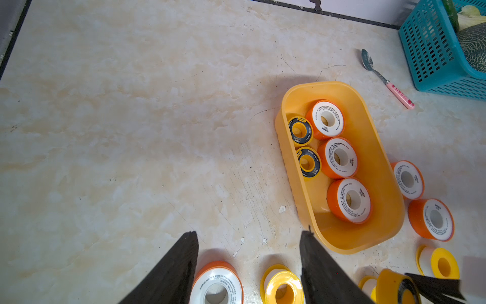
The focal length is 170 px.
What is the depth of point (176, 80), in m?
0.311
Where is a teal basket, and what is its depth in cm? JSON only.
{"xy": [443, 73], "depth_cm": 36.9}
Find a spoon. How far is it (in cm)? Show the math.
Position in the image: (407, 102)
Edges: (361, 54), (410, 109)
Apparent size = sqrt((410 - 361)**2 + (109 - 54)**2) = 74 px
Physical size ~ 16.4 cm
Depth = focal length * physical size / apparent size = 170 * 16.4 / 74 = 37.7 cm
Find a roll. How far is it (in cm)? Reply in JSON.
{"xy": [431, 219], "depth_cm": 32.1}
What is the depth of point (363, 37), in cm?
44.1
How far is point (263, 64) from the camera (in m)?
0.358
